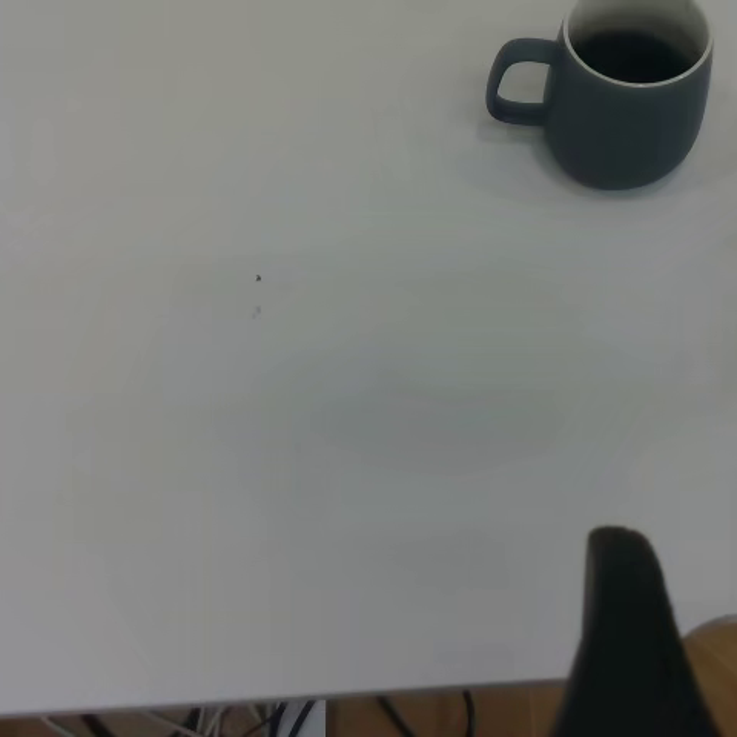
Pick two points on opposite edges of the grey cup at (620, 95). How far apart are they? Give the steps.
True size ≈ 13.5 cm
Endpoints: (485, 95), (707, 95)
Size in pixels = 707 - 485 = 222 px
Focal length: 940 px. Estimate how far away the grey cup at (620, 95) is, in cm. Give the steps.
Depth = focal length × true size / size in pixels = 940 × 13.5 / 222 = 57.2 cm
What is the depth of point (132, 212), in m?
0.588
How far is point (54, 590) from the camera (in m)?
0.485
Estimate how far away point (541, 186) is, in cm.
58.8
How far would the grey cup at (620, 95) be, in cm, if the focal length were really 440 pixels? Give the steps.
Depth = focal length × true size / size in pixels = 440 × 13.5 / 222 = 26.8 cm
